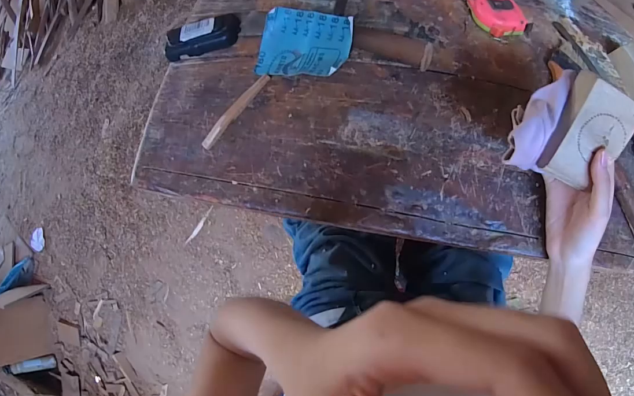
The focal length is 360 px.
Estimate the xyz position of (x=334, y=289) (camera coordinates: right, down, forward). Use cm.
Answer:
(2.7, 15.0, 56.4)

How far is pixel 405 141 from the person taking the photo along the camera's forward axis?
1.226 feet

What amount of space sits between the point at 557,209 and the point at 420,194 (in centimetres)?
14.6

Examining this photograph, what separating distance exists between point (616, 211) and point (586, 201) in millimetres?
109

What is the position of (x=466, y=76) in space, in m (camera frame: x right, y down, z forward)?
(0.174, -0.148, 0.378)

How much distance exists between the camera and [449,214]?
35.2 cm

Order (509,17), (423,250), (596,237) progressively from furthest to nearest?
(423,250) → (509,17) → (596,237)

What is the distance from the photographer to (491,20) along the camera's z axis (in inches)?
14.43

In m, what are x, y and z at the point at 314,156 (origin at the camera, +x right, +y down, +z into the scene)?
(-0.003, -0.044, 0.375)

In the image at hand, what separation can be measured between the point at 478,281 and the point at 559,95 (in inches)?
15.00

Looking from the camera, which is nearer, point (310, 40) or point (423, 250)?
point (310, 40)

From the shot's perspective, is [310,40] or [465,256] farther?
[465,256]

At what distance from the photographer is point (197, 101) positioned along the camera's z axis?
40.7 cm

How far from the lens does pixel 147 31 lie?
1514 mm

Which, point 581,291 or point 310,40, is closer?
point 581,291

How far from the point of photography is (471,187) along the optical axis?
348mm

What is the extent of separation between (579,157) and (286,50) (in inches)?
13.19

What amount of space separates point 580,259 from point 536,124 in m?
0.145

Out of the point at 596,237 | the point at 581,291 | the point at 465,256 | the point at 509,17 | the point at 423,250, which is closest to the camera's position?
the point at 596,237

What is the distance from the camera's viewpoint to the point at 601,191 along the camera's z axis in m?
0.233

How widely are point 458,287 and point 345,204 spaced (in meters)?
0.290

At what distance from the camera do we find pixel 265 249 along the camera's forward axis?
1265 millimetres

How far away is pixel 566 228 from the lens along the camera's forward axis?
28.3 centimetres
